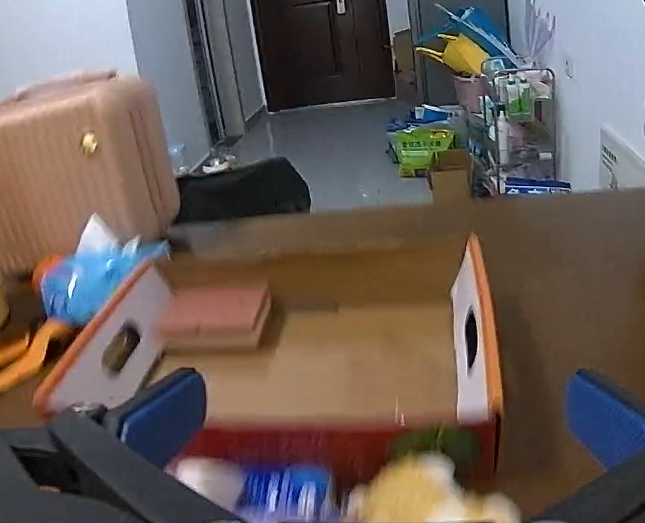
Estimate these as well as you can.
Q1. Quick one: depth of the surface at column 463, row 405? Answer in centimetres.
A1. 37.3 centimetres

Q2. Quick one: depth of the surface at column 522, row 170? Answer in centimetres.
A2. 212.1 centimetres

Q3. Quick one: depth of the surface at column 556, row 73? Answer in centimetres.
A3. 190.0 centimetres

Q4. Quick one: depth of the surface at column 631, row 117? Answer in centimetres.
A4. 122.2 centimetres

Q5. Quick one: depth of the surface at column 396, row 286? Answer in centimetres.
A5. 52.0 centimetres

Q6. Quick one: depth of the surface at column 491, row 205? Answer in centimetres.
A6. 70.7 centimetres

